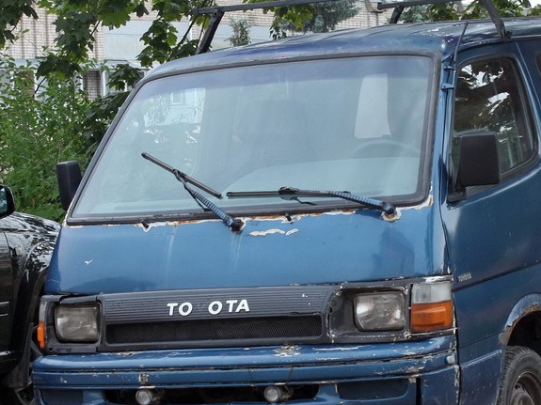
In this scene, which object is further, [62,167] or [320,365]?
[62,167]

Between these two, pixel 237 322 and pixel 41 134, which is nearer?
pixel 237 322

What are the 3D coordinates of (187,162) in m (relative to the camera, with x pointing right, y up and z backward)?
(-0.37, 0.18, -6.00)

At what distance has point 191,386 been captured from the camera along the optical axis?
5.35 metres

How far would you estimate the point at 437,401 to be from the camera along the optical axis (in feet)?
17.1

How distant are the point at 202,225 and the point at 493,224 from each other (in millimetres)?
1236

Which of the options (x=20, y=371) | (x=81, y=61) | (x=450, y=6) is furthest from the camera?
(x=450, y=6)

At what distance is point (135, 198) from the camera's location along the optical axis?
235 inches

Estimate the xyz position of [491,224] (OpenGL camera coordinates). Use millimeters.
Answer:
(942, -92, -5670)

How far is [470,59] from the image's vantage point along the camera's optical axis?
19.8ft

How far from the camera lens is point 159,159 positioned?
6.08m

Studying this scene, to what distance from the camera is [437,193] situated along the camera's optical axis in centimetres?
538

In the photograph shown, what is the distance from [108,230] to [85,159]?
6.14 metres

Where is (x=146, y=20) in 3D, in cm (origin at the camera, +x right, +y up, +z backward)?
(-115, 169, -1254)

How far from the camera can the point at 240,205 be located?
5648 millimetres

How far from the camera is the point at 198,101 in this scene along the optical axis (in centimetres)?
629

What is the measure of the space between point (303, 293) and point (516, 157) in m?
1.42

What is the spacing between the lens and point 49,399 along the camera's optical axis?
5.70 metres

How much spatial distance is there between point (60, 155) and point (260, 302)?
7.25 meters

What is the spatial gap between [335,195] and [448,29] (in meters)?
1.20

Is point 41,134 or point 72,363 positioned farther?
point 41,134

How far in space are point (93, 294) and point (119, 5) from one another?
548 cm

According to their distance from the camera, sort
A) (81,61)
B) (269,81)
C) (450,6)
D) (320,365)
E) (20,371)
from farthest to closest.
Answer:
(450,6)
(81,61)
(20,371)
(269,81)
(320,365)
